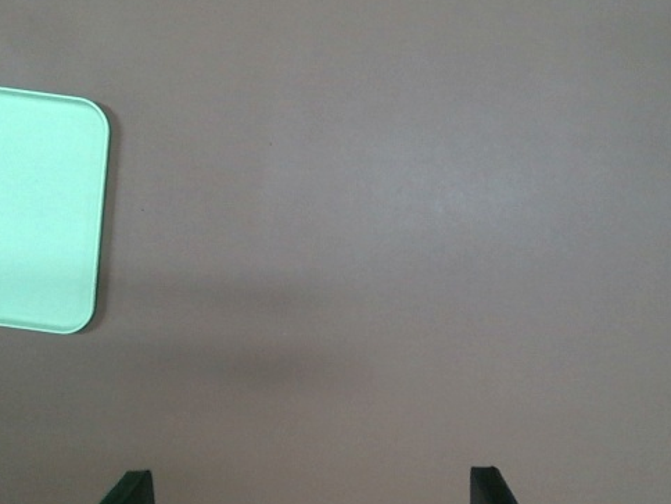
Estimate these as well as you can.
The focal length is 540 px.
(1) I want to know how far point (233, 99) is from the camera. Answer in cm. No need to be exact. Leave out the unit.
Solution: 60
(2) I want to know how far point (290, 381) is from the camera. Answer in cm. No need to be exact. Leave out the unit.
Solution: 62
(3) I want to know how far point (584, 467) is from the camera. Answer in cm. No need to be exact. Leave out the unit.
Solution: 61
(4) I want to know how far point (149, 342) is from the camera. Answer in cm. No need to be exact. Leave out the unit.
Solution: 62
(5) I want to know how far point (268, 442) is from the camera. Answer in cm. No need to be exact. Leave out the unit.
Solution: 62
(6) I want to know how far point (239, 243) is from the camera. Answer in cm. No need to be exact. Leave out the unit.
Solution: 61
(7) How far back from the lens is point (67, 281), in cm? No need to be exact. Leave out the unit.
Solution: 62
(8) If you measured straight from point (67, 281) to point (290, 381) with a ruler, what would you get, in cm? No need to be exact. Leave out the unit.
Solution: 28
